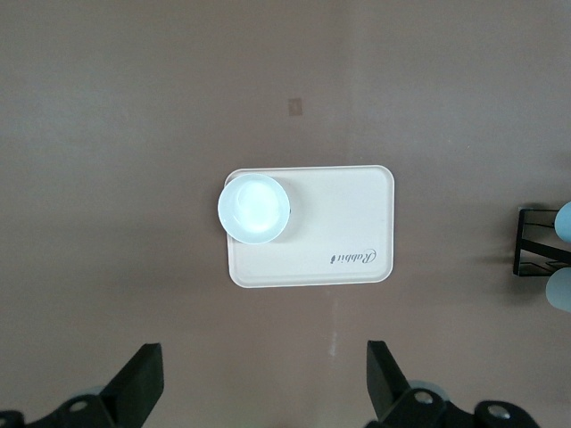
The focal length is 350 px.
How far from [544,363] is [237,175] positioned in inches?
28.51

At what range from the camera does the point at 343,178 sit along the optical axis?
628 mm

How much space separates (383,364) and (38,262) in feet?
2.309

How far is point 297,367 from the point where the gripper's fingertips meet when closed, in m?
0.568

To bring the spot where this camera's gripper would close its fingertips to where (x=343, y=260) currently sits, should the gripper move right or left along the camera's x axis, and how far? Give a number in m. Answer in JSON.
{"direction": "right", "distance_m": 0.115}

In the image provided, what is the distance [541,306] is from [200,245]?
2.228 ft

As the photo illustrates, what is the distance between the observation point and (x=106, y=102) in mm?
592

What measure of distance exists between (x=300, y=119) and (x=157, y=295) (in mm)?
419

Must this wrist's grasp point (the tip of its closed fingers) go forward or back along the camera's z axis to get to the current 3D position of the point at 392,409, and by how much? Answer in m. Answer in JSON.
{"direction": "back", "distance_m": 0.059}

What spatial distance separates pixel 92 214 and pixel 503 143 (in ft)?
2.498

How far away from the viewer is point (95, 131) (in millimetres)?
599

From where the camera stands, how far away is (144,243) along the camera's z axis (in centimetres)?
63.2

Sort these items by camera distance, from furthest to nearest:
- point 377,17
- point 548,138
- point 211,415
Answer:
point 211,415 → point 548,138 → point 377,17

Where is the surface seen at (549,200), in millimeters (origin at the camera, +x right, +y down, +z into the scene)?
(495, -34, 650)

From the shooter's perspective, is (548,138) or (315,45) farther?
(548,138)

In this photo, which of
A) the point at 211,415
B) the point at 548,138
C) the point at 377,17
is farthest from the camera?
the point at 211,415

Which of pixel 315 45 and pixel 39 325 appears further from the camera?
pixel 39 325

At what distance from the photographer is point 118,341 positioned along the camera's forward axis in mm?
657

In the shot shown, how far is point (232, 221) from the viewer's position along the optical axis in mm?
598

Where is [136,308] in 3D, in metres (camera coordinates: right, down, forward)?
(-0.287, 0.172, 0.649)

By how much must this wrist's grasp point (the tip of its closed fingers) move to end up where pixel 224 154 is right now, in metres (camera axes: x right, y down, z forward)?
(-0.103, -0.174, 0.450)

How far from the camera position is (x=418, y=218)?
64.6 centimetres

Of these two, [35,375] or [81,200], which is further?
[35,375]

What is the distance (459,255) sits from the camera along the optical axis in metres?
0.660

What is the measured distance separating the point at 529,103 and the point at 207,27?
1.927 feet

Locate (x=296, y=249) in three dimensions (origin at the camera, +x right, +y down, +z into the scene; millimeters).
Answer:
(16, 58, 644)

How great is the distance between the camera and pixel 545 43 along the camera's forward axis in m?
0.607
